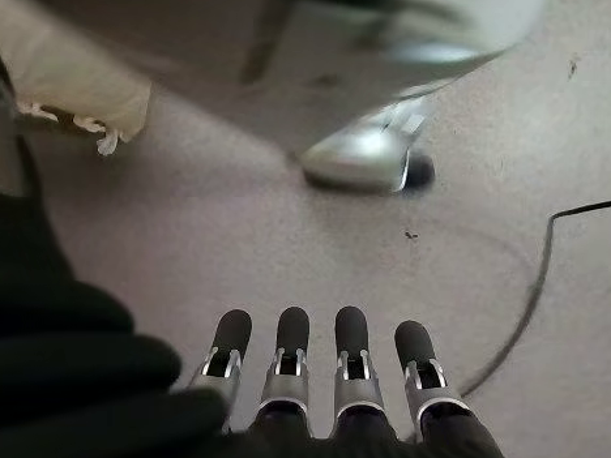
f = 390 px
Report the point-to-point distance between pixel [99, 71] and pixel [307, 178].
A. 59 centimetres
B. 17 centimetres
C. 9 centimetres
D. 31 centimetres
D
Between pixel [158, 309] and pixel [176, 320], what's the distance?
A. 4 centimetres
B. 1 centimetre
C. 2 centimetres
A
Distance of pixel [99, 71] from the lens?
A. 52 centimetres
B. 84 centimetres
A
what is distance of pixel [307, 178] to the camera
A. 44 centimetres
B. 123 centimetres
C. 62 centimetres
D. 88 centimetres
C
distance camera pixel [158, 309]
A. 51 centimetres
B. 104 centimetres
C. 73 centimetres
C
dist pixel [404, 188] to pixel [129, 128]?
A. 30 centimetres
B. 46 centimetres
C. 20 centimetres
B
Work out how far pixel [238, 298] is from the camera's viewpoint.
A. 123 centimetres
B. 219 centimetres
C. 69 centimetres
C
